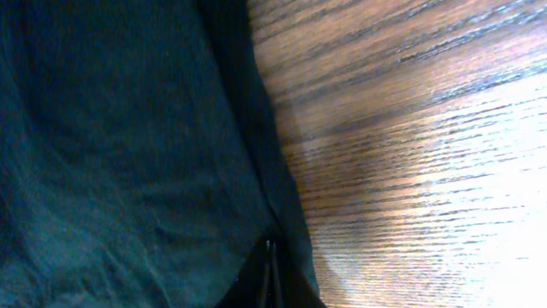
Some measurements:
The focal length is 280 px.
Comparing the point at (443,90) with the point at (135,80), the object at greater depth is the point at (135,80).
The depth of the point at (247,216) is 96 mm.
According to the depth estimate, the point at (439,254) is 79 mm from the camera.
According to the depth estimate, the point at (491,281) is 76 mm from the camera.
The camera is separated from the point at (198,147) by 94 mm.
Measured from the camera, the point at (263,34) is 74 mm away.
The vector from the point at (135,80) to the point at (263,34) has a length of 49 mm.
